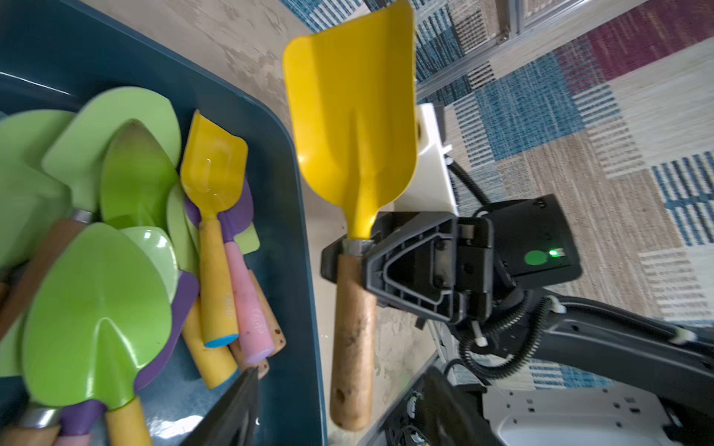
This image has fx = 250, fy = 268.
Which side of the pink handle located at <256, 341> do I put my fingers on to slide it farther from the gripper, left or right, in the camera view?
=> Right
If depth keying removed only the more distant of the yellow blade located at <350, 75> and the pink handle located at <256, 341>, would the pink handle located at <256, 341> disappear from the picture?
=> Yes
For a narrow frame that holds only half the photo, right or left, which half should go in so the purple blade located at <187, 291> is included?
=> Left
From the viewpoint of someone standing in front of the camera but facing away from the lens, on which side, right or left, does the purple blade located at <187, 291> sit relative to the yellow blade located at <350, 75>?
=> Left
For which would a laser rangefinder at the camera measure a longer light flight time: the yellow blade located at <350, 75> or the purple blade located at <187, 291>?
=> The purple blade
